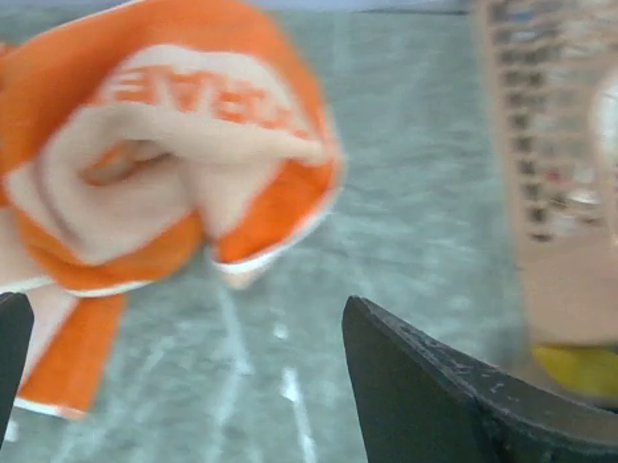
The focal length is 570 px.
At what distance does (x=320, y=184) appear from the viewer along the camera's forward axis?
0.373m

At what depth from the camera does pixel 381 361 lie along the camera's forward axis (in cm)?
12.1

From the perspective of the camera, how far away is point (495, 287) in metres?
0.481

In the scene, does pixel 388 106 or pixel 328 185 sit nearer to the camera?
pixel 328 185

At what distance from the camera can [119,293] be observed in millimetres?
333

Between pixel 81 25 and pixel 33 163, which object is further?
pixel 81 25

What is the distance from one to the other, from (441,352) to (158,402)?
0.265 meters

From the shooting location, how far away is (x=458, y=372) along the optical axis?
98 millimetres

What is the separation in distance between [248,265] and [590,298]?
0.254 metres

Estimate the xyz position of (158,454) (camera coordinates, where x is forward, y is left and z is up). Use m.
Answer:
(0.325, 0.089, -0.132)

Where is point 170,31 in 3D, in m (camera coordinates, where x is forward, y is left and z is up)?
(0.305, 0.076, 0.110)

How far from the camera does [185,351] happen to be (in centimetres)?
34.8

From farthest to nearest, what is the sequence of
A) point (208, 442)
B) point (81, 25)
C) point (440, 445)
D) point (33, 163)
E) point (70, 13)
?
1. point (70, 13)
2. point (208, 442)
3. point (81, 25)
4. point (33, 163)
5. point (440, 445)

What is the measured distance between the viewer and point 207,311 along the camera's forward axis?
1.186 ft

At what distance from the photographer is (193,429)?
33.9cm

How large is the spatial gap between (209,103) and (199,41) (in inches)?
1.58

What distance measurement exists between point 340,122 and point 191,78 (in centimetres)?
17.6

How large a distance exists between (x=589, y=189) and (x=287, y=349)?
0.811ft

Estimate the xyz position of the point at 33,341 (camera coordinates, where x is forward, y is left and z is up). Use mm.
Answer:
(298, 154, -62)

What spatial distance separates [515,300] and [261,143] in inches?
10.58

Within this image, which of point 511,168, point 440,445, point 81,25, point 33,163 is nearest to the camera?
point 440,445

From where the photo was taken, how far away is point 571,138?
0.467 metres

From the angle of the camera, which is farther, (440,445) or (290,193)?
(290,193)
